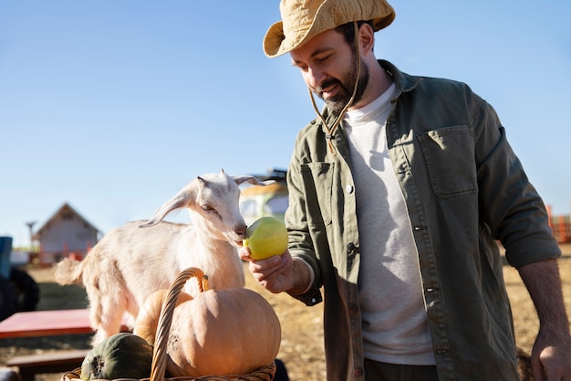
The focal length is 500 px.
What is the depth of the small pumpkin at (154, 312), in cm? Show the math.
Opposite edges: (181, 291), (141, 337)
Actual span: about 29.2 cm
Apparent span = sqrt((181 - 141)^2 + (337 - 291)^2) = 61 px
Depth = focal length * actual span / apparent span = 500 * 29.2 / 61 = 239.3 cm
